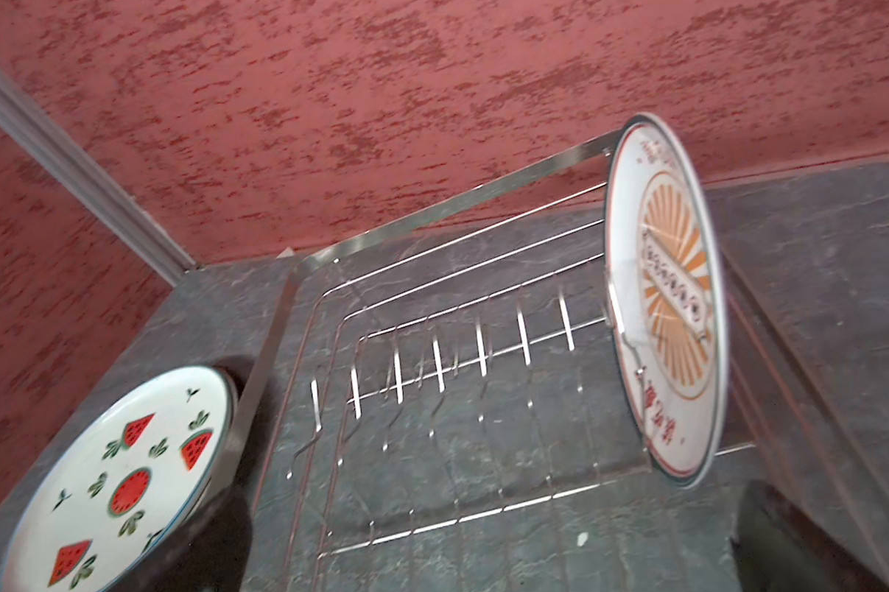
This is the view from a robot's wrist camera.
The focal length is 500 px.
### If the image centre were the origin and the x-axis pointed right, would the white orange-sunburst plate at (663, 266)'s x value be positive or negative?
positive

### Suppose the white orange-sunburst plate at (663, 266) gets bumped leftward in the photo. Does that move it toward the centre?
yes

